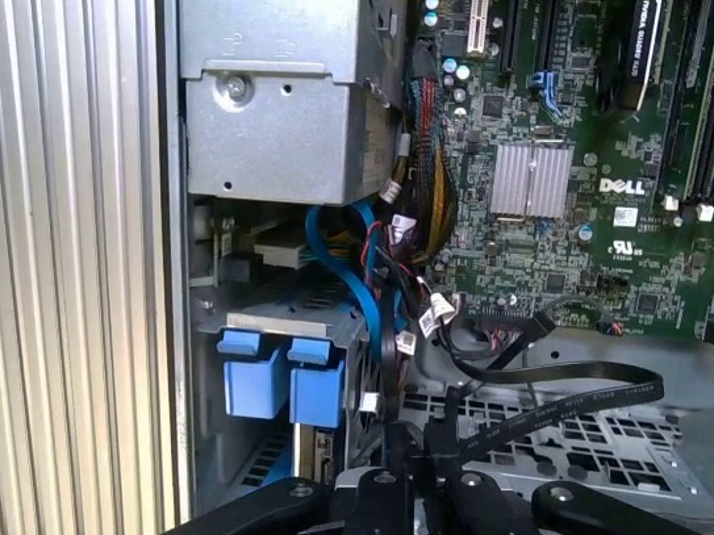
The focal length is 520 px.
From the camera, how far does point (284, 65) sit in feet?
0.61

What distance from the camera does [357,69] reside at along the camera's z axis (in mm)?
185

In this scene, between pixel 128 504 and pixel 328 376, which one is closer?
pixel 328 376

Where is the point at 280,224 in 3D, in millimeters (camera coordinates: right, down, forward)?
(-41, -23, 282)

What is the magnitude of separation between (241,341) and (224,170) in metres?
0.07

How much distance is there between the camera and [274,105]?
0.19m

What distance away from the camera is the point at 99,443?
0.44 metres

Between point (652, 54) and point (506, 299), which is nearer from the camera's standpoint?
point (652, 54)

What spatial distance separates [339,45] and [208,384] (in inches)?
6.30

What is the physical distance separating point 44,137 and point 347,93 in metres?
0.31

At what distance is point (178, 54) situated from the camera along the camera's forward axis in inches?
7.53

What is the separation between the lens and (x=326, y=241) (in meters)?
0.28

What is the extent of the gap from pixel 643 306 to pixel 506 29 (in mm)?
188

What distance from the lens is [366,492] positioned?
106mm

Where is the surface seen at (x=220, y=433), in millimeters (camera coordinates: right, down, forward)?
(-70, 85, 267)

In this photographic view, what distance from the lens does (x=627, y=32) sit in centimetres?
23.4

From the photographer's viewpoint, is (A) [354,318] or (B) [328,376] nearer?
(B) [328,376]

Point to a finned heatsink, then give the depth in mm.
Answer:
(531,178), 308 mm
